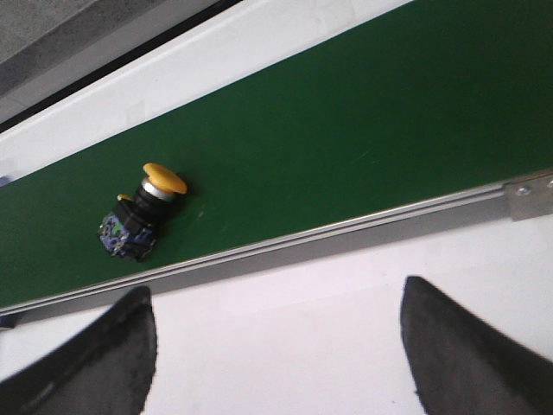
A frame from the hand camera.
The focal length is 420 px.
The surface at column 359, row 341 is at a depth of 32 centimetres.
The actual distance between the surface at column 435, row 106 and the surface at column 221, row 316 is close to 25 centimetres.
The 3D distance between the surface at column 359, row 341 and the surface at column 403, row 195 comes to 12 centimetres.
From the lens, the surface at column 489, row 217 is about 30 centimetres away.
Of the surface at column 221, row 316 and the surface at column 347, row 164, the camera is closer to the surface at column 347, row 164.
